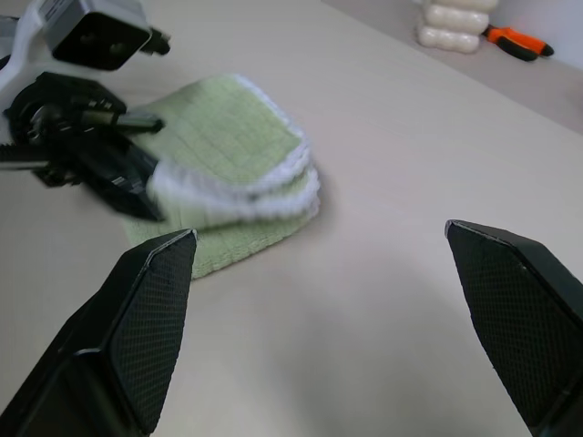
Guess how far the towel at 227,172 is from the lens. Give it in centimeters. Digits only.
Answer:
25.5
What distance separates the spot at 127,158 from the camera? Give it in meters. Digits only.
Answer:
0.202
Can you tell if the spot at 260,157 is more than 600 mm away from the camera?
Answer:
Nope
